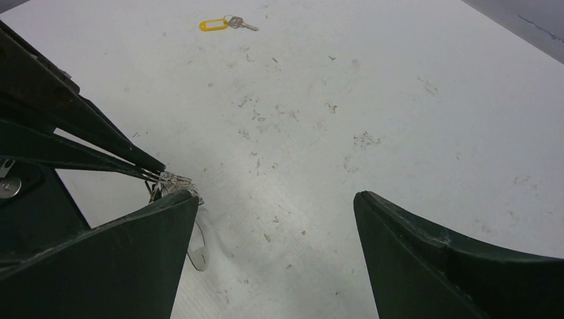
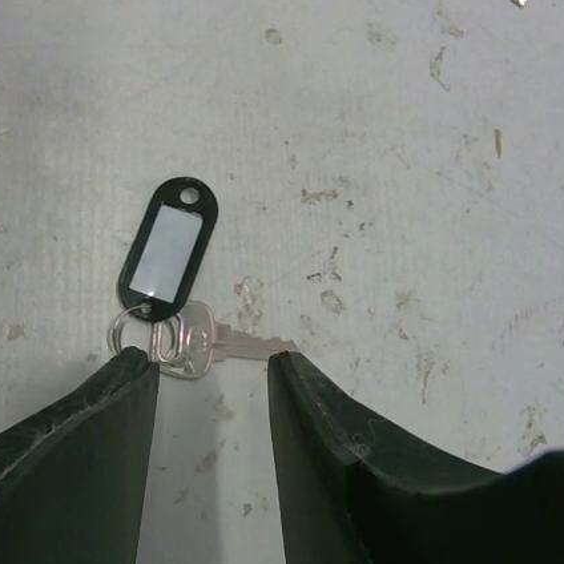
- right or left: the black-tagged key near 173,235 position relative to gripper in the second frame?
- left
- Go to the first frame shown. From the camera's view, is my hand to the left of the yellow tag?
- nope
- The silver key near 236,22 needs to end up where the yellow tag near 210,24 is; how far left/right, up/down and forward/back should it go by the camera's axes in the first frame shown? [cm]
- 4.3 centimeters to the left, 0.4 centimeters down, 0.2 centimeters back
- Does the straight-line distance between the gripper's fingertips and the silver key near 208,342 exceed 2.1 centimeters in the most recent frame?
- yep
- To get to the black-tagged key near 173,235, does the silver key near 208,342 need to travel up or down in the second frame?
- up
